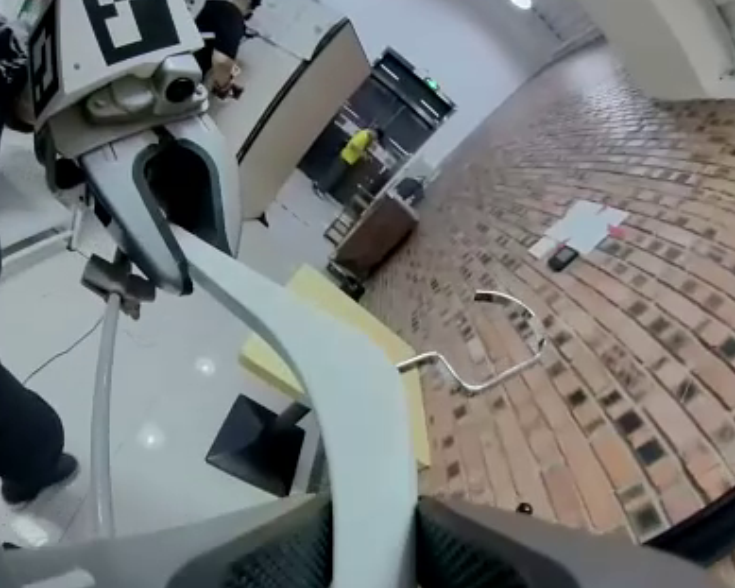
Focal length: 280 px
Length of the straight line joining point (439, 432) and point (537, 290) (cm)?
approx 56.3 cm

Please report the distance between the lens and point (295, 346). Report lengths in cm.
Looks like 12.1 cm.

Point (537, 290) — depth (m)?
Point (537, 290) sits about 0.874 m away.

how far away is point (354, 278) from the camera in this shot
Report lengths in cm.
324.2 cm from the camera.

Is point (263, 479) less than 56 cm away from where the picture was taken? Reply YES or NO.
NO

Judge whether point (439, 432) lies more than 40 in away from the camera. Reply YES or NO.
NO

